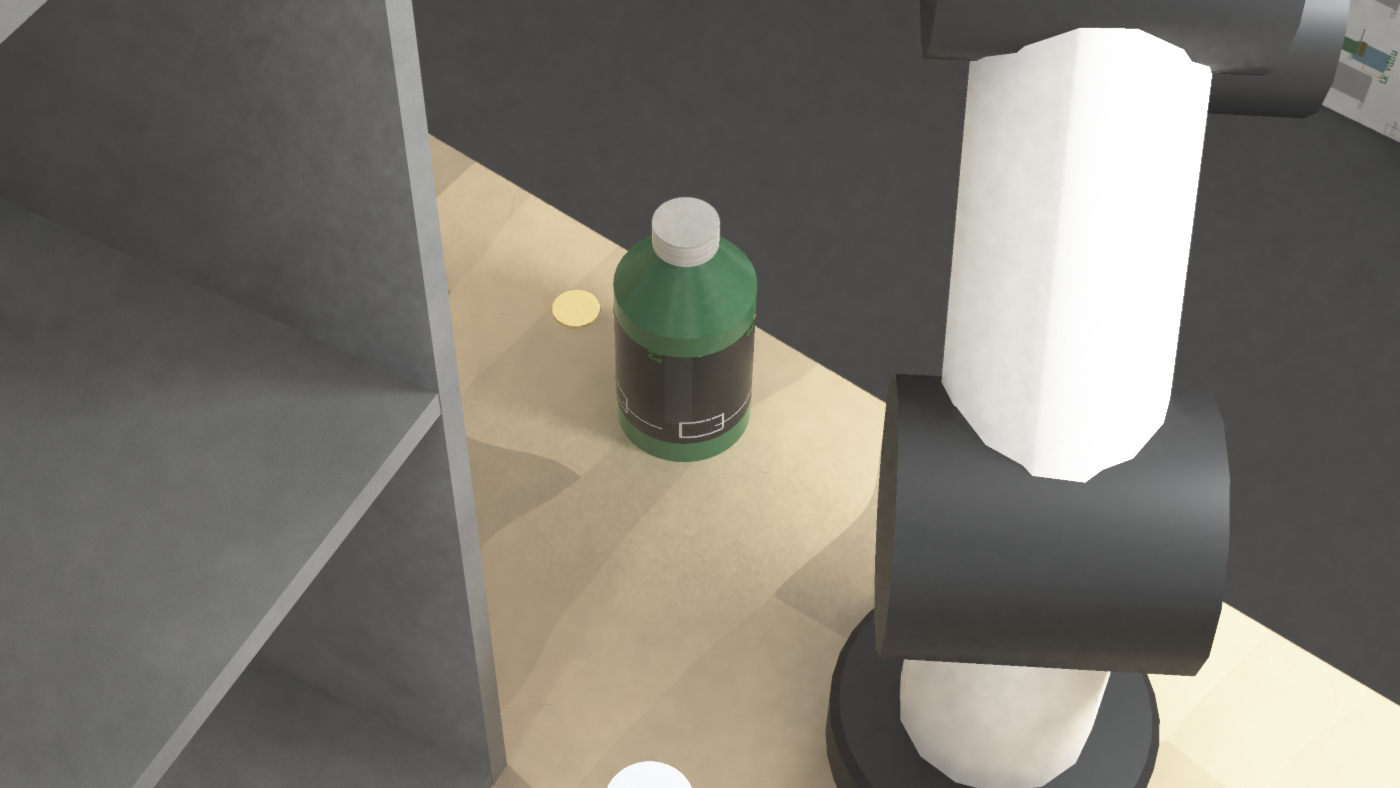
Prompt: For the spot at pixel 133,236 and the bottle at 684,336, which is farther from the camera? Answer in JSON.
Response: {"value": "bottle at 684,336"}

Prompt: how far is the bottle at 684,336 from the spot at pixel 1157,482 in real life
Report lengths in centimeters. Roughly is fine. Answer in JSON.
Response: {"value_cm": 27}

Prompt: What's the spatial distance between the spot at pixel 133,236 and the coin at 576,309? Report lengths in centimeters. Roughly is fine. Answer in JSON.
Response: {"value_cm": 38}

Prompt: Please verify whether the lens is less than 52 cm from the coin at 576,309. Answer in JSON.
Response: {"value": false}

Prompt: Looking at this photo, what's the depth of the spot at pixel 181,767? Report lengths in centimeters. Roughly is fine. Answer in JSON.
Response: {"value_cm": 90}

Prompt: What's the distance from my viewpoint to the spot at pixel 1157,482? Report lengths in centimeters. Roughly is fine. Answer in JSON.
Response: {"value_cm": 74}

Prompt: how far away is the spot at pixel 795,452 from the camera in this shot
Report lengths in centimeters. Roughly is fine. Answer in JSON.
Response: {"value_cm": 102}

